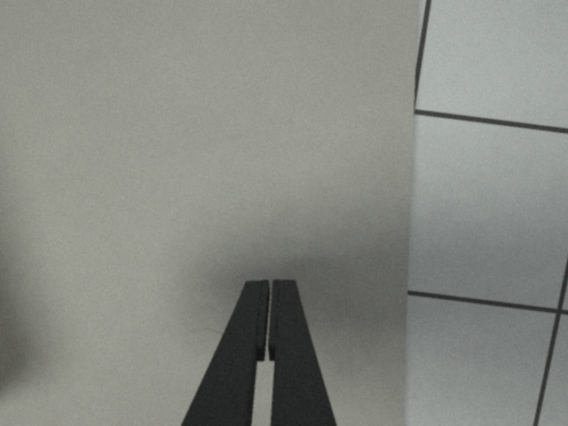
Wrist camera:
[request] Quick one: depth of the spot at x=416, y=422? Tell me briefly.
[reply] 133 mm from the camera.
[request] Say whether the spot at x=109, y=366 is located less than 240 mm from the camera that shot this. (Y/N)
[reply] Y
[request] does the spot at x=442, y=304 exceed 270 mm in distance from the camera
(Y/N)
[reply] N
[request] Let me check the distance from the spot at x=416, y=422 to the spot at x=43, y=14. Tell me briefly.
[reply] ~157 mm
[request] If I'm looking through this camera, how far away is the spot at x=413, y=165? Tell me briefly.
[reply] Approximately 123 mm.
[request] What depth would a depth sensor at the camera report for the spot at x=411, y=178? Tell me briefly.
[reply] About 122 mm.
